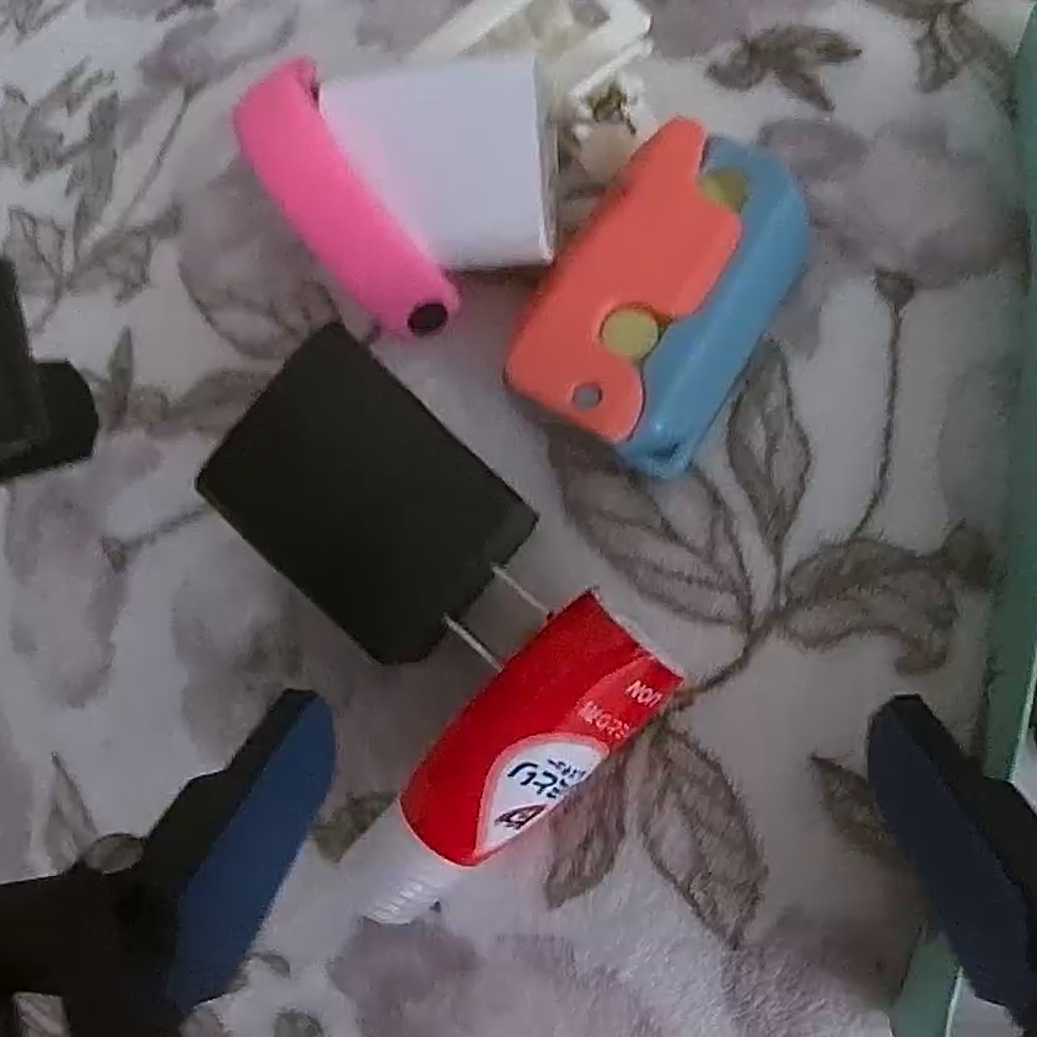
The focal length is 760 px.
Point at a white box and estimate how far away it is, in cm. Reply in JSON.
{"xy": [447, 164], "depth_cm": 12.4}
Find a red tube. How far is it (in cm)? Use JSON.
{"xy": [531, 758], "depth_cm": 11.5}
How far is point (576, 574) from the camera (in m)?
0.144
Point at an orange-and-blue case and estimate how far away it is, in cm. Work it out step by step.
Location: (654, 300)
Edges: (573, 236), (757, 344)
Span in pixels = √((757 − 573)² + (344 − 236)²) = 213 px
Real span ≈ 4.0 cm
Distance = focal length × real span ÷ span in pixels = 760 × 4.0 ÷ 213 = 14.3 cm
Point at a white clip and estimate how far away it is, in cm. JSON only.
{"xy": [568, 16], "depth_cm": 14.9}
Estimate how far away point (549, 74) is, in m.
0.147
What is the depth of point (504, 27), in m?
0.148
